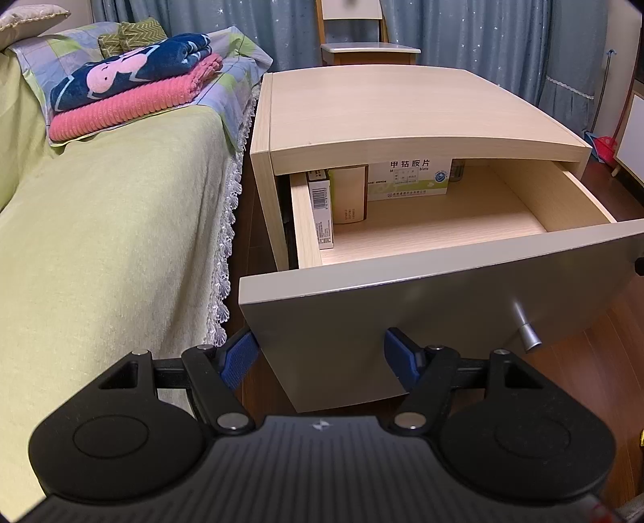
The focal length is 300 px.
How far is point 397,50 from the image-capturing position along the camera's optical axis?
1018 millimetres

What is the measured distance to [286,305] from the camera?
0.386 ft

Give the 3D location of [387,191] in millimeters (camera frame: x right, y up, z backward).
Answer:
(82, 92, -379)

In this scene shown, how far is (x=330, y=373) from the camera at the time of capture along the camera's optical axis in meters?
0.16

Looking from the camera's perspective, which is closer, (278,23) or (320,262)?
(320,262)

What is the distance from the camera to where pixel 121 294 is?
0.816 ft

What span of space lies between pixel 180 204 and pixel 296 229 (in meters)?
0.27

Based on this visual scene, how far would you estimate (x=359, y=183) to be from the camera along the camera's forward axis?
32.4cm

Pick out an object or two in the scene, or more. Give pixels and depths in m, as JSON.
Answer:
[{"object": "nightstand", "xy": [402, 108], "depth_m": 0.278}]

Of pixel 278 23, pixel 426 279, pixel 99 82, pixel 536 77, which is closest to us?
pixel 426 279

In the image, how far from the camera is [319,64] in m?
1.37

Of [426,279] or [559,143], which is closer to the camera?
[426,279]

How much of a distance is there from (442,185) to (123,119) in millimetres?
780

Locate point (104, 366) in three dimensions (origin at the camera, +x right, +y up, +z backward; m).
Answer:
(-0.191, -0.091, -0.198)

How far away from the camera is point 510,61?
4.324 feet

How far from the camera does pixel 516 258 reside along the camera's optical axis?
118 mm

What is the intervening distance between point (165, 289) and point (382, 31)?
1.64m

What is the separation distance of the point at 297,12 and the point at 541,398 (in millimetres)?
1737
